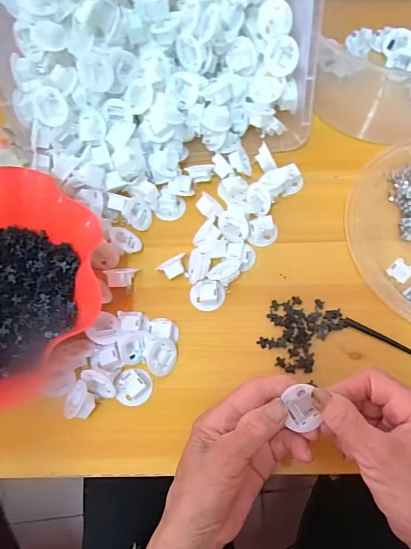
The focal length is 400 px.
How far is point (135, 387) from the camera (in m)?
0.33
